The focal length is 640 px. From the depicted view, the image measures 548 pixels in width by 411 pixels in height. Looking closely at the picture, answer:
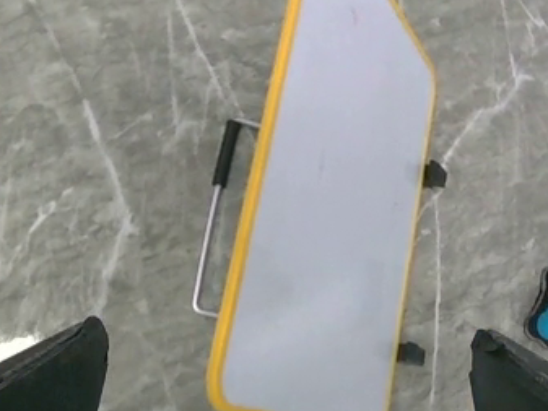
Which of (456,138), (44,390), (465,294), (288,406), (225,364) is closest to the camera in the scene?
(44,390)

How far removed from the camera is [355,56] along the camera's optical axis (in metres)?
0.41

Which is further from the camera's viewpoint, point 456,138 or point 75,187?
point 456,138

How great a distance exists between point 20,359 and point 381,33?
0.37 metres

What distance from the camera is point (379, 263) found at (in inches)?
17.43

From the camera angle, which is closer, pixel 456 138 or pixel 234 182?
pixel 234 182

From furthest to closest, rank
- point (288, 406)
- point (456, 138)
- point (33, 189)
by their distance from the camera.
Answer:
point (456, 138)
point (33, 189)
point (288, 406)

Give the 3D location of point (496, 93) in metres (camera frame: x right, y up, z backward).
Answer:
(0.205, 0.103, -0.583)

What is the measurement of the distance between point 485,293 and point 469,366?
0.212 ft

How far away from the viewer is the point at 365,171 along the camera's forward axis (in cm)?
42.3

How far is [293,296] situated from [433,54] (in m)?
0.32

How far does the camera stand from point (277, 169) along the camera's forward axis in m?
0.33

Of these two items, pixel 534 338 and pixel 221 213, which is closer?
pixel 221 213

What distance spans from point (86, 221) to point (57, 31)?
0.14 meters

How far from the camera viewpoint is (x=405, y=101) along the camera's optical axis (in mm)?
473

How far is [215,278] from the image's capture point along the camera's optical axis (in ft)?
1.52

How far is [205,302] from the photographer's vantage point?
456 millimetres

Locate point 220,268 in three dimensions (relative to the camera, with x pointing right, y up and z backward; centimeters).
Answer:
(-3.9, -4.7, -46.5)

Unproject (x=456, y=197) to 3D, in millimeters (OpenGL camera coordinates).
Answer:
(156, 7, -541)

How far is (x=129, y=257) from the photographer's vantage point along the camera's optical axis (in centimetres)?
44.8

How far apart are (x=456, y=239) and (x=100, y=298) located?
290 mm

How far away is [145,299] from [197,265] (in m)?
0.04

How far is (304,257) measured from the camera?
357 millimetres
